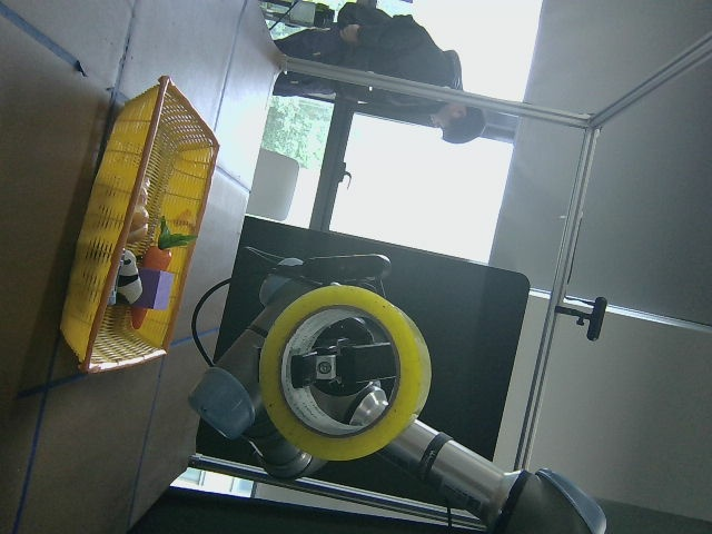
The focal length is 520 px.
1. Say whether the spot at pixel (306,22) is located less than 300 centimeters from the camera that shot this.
Yes.
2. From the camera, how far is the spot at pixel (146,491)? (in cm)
Approximately 114.9 centimeters.
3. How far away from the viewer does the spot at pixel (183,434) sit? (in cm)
Approximately 135.7 centimeters.
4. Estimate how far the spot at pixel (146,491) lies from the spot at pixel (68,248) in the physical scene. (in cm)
Approximately 72.6 centimeters.
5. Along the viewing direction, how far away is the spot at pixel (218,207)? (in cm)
Approximately 123.2 centimeters.
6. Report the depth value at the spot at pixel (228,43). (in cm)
Approximately 107.2 centimeters.
